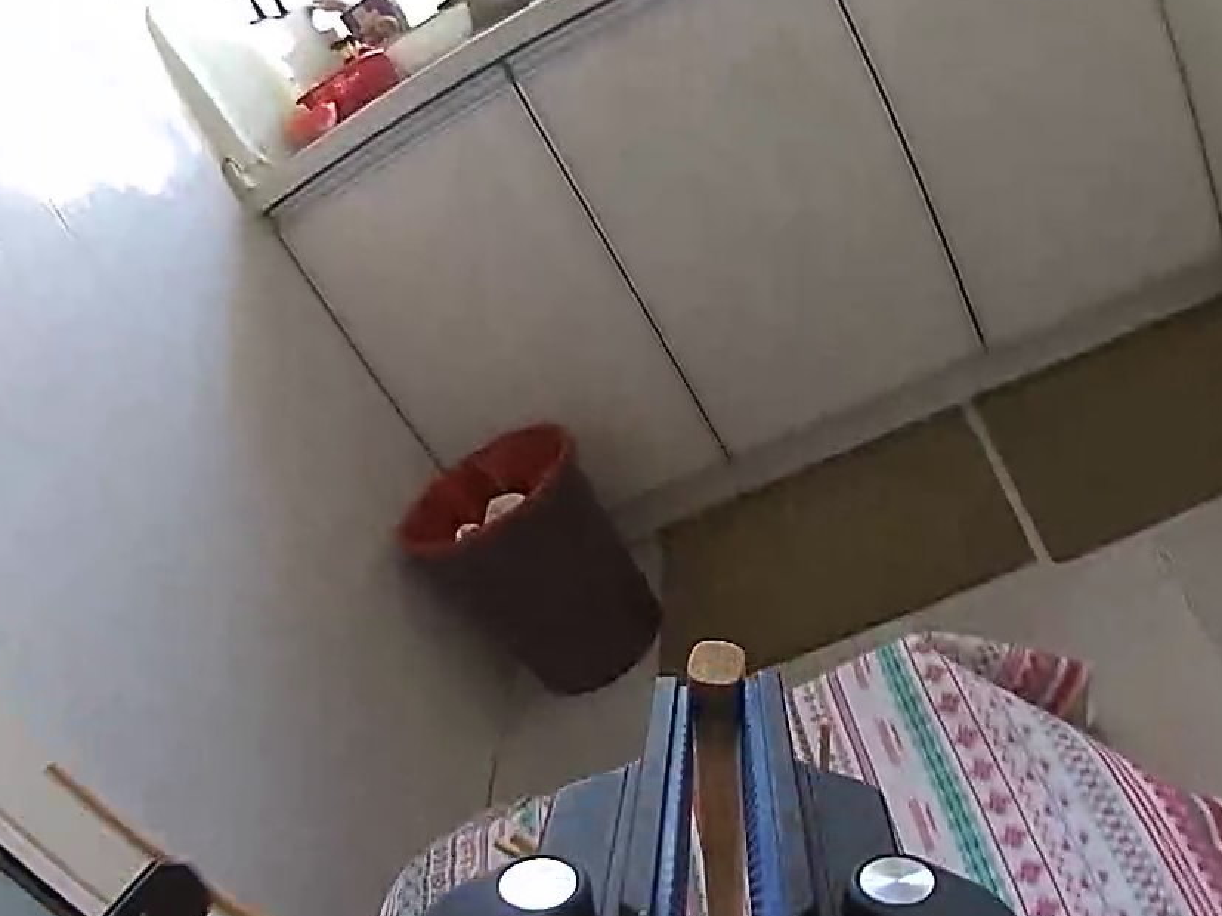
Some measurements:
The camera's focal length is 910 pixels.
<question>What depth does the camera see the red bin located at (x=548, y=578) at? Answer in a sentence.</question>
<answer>The distance from the camera to the red bin located at (x=548, y=578) is 1.112 metres.</answer>
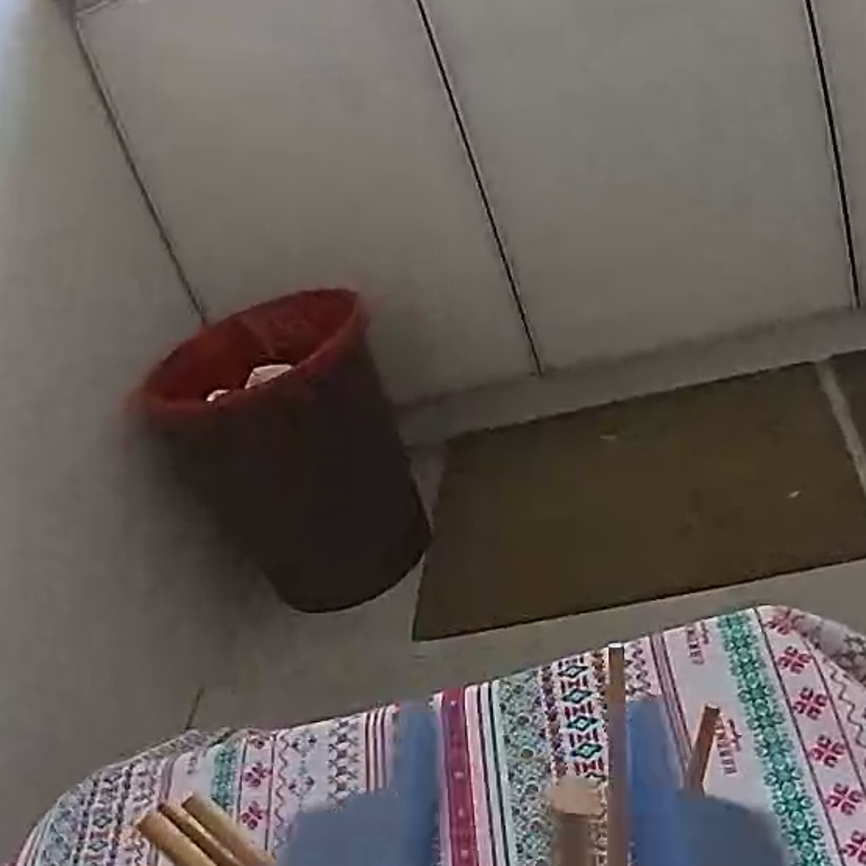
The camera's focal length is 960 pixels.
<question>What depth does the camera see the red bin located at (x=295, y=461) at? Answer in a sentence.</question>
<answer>The distance from the camera to the red bin located at (x=295, y=461) is 0.960 metres.</answer>
